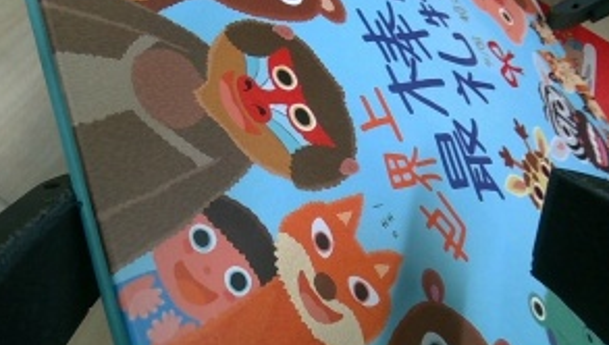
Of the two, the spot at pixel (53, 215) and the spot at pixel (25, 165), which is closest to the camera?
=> The spot at pixel (53, 215)
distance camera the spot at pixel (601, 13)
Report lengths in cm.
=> 24.0 cm
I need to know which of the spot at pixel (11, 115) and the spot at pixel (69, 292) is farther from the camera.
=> The spot at pixel (11, 115)
